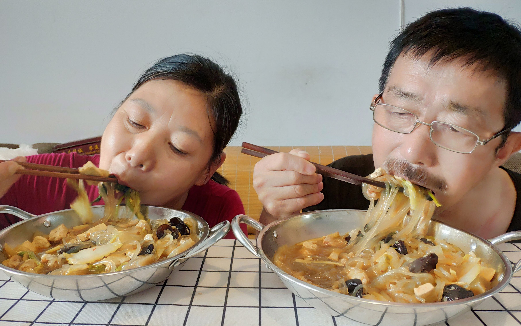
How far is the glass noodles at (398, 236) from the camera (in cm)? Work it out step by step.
Endpoints: (280, 268), (495, 269)
Real size: about 18.9 cm
Size in the image = sqrt((495 - 280)^2 + (269 - 268)^2) = 215 px
Focal length: about 380 px
Depth = focal length * real size / size in the image = 380 * 18.9 / 215 = 33.4 cm
